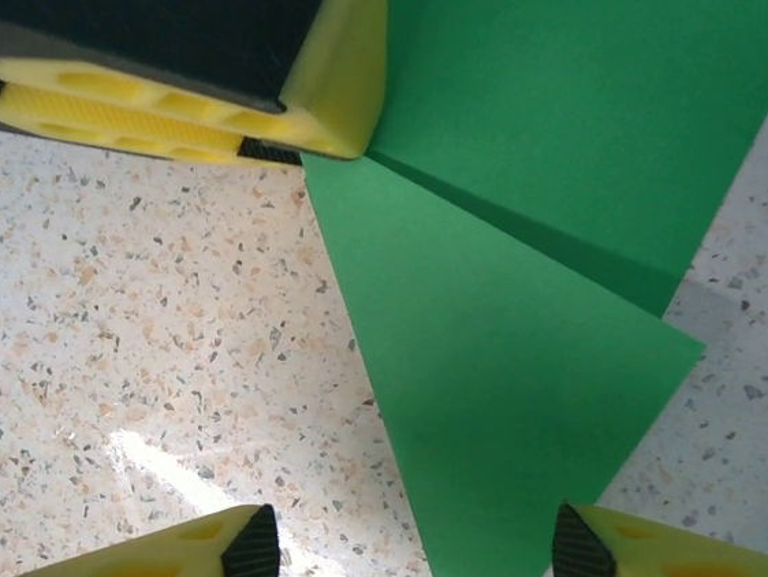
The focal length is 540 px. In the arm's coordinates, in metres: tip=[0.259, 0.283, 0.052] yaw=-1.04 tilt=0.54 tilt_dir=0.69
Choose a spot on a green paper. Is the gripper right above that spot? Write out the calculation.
Green paper: at (519, 379)
Spot straight below the gripper: (429, 487)
Offset right in the image ≈ 0.022 m
Offset up in the image ≈ 0.025 m
Image right, in the arm's axes = (cos(yaw), sin(yaw)) = (cos(-1.04), sin(-1.04)) = (0.506, -0.862)
Image up, in the arm's axes = (-sin(yaw), cos(yaw)) = (0.862, 0.506)
Move = offset right × image right + offset up × image up = 0.022 × (0.506, -0.862) + 0.025 × (0.862, 0.506) = (0.033, -0.006) m
Goal = tip + move = (0.259, 0.283) + (0.033, -0.006) = (0.292, 0.277) m
Distance to move = √(0.033² + (-0.006)²) = 0.034 m
Lined up (within 0.02 m)? 0.034 ≥ 0.02, so no
